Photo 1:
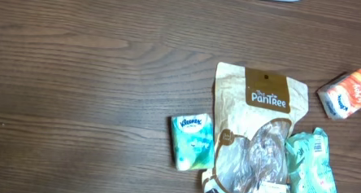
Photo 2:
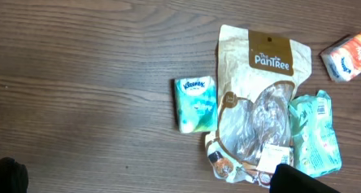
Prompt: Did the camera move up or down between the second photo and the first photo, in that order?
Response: Up

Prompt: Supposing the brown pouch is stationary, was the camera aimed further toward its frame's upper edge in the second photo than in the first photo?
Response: No

